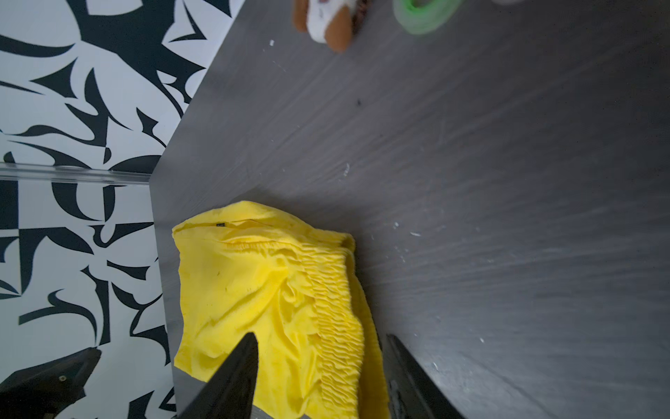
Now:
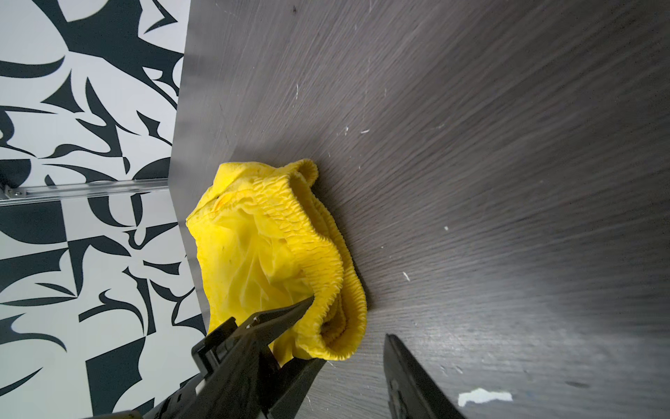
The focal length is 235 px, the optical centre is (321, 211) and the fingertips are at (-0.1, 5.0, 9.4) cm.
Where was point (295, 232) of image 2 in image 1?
[328, 298]
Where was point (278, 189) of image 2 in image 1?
[332, 261]
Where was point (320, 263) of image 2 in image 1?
[343, 337]
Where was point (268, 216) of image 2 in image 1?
[304, 274]
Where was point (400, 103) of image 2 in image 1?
[455, 227]
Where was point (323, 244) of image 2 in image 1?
[352, 322]
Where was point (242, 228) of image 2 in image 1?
[263, 271]
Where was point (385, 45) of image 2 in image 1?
[449, 176]
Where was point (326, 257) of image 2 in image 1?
[352, 335]
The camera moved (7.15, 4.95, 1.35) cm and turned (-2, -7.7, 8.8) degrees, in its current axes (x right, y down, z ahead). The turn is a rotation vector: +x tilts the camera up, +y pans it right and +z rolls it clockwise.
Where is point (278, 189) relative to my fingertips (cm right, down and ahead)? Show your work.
Match in image 1: (332, 261)
Lens distortion: small
Without the rotation = (332, 261) rotated by (2, 7.7, -8.8) degrees = (371, 249)
Disparity in x = 371 - 278 = 93 px
Pixels from centre = 371 - 321 = 50 px
Depth = (focal length * move right - pixels from centre * move ahead) / disparity = (235 * 7.15 - 50 * 1.35) / 93 = (1680.25 - 67.5) / 93 = 1612.75 / 93 = 17.3 cm
Right of the camera = (x - centre x) * depth / focal length = (278 - 321) * 17.3 / 235 = -3.2 cm
Down from the camera = (y - centre y) * depth / focal length = (189 - 211) * 17.3 / 235 = -1.6 cm
From the fingertips = (right, down, depth) - fingertips = (-3.2, -1.6, 17.3) - (-0.1, 5.0, 9.4) = (-3.1, -6.6, 7.9) cm
If I closed now, would that point be between the fingertips? no
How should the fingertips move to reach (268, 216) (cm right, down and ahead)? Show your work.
Match in image 1: (304, 274)
Lens distortion: small
Without the rotation = (304, 274) rotated by (2, 7.7, -8.8) degrees = (345, 265)
Disparity in x = 345 - 268 = 77 px
Pixels from centre = 345 - 321 = 24 px
Depth = (focal length * move right - pixels from centre * move ahead) / disparity = (235 * 7.15 - 24 * 1.35) / 77 = (1680.25 - 32.4) / 77 = 1647.85 / 77 = 21.4 cm
Right of the camera = (x - centre x) * depth / focal length = (268 - 321) * 21.4 / 235 = -4.8 cm
Down from the camera = (y - centre y) * depth / focal length = (216 - 211) * 21.4 / 235 = 0.5 cm
From the fingertips = (right, down, depth) - fingertips = (-4.8, 0.5, 21.4) - (-0.1, 5.0, 9.4) = (-4.7, -4.5, 12.0) cm
If I closed now, would that point be between the fingertips? no
